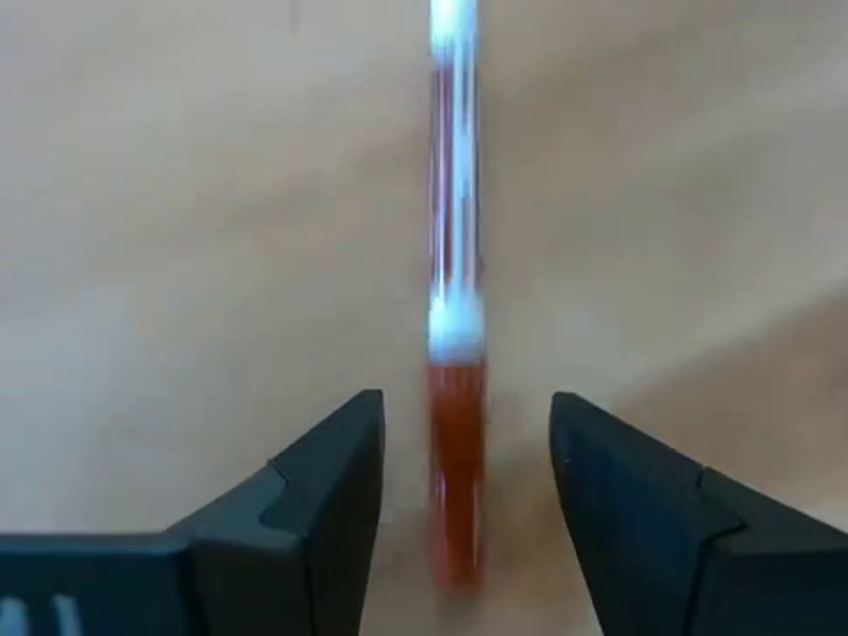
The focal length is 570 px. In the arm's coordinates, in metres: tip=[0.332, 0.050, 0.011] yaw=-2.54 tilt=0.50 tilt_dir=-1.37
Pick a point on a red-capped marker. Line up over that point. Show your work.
Red-capped marker: pixel (456, 354)
Spot straight below the gripper: (468, 421)
Gap right in the image ~ -0.002 m
Gap up in the image ~ 0.013 m
Image right, in the arm's axes = (cos(yaw), sin(yaw)) = (cos(-2.54), sin(-2.54)) = (-0.824, -0.566)
Image up, in the arm's axes = (-sin(yaw), cos(yaw)) = (0.566, -0.824)
Move = gap right * image right + gap up * image up = -0.002 * (-0.824, -0.566) + 0.013 * (0.566, -0.824) = (0.009, -0.010) m
Goal = tip + move = (0.332, 0.050) + (0.009, -0.010) = (0.341, 0.040) m
Distance to move = sqrt(0.009**2 + (-0.010)**2) = 0.013 m
Lined up already (within 0.02 m)? 0.013 < 0.02, so yes
